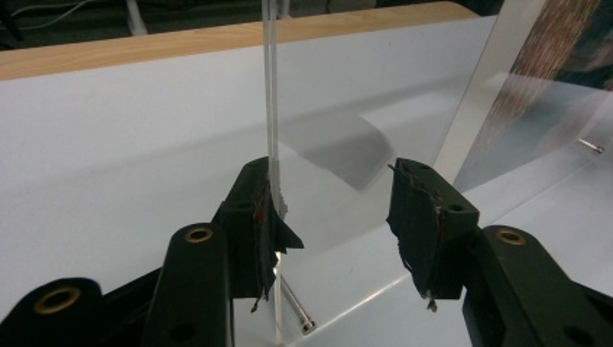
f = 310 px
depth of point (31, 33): 136.5cm.
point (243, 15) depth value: 177.9cm.
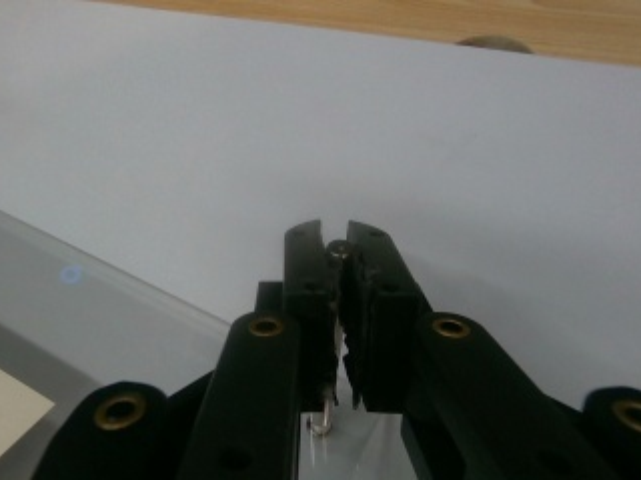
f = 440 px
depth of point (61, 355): 16.4cm.
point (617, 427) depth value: 5.6cm.
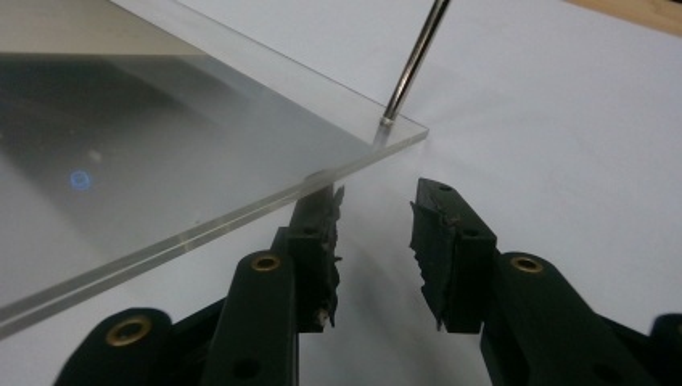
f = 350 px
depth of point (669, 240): 13.3cm.
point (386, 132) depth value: 16.2cm.
